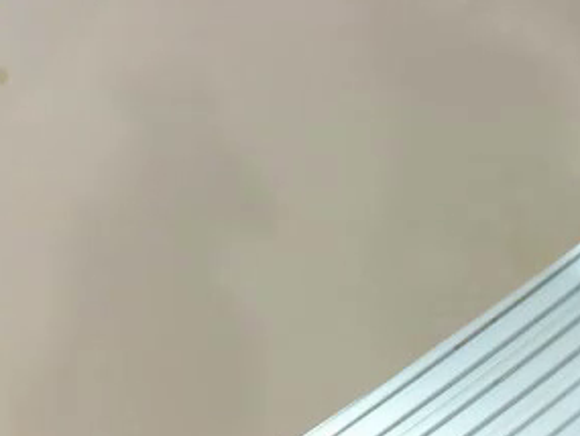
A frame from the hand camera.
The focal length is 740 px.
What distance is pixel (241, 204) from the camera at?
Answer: 72.6 cm.
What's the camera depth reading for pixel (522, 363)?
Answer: 81.5 cm.
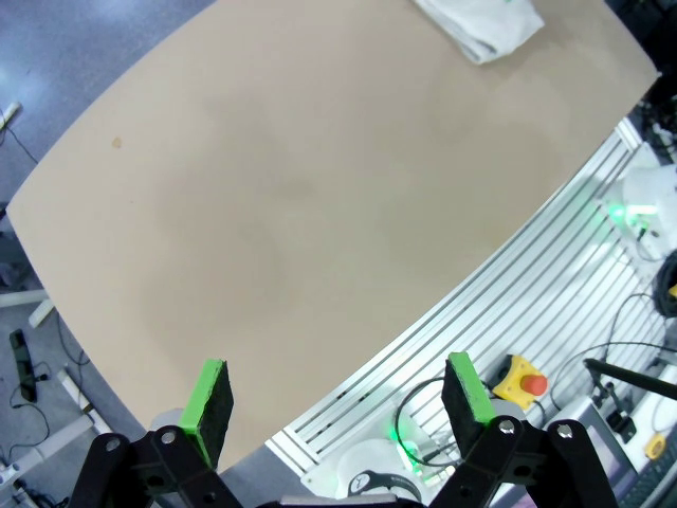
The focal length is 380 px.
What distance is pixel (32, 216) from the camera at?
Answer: 50.8 cm.
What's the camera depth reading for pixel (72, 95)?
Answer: 136.4 cm.
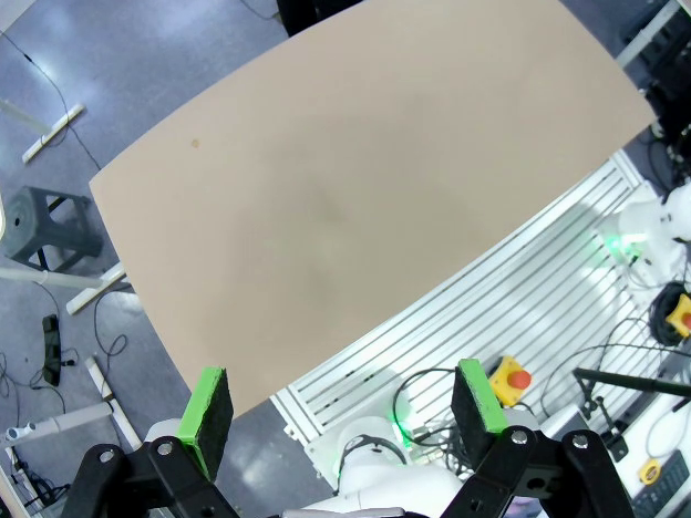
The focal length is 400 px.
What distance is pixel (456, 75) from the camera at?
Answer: 74.8 cm.
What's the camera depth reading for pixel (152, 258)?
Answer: 72.8 cm.
